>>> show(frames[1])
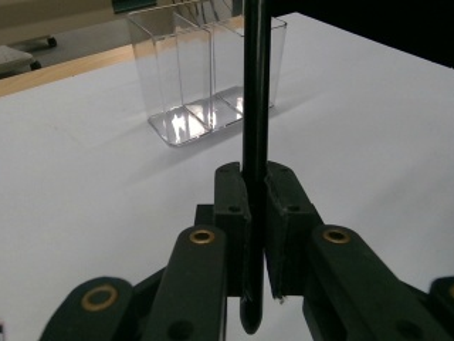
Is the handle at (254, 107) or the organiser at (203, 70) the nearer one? handle
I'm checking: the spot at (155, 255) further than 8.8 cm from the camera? yes
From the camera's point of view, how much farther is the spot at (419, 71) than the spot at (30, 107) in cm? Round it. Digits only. 7
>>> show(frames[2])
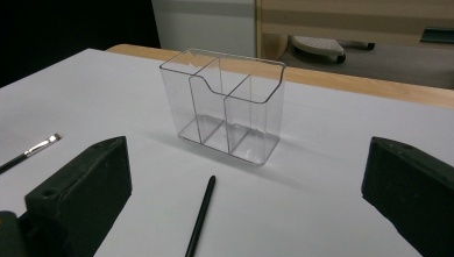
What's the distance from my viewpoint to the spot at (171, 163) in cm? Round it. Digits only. 30
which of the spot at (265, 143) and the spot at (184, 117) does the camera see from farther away spot at (184, 117)
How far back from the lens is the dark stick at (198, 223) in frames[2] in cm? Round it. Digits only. 23
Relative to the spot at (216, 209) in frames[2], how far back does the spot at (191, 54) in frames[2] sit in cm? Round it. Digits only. 7
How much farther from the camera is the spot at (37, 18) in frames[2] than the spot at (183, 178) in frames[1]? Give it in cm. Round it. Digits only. 94
